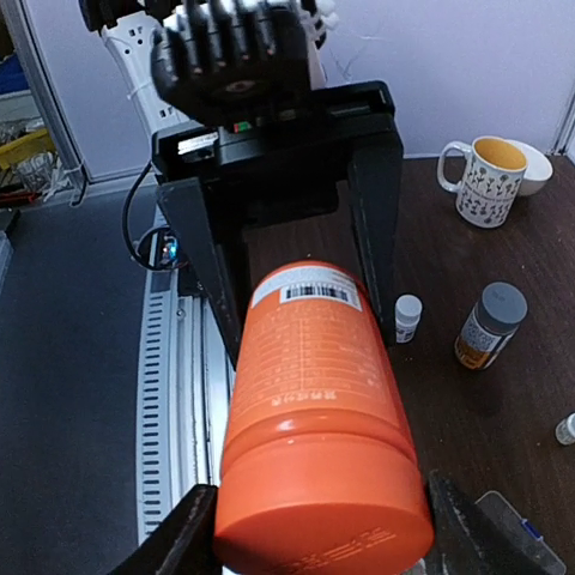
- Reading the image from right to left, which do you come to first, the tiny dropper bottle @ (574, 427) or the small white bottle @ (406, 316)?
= the tiny dropper bottle
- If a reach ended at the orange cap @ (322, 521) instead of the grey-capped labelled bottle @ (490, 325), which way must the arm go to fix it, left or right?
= right
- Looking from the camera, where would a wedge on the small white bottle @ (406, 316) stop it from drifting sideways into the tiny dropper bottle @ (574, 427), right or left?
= right
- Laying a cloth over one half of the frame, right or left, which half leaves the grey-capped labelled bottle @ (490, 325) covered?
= right
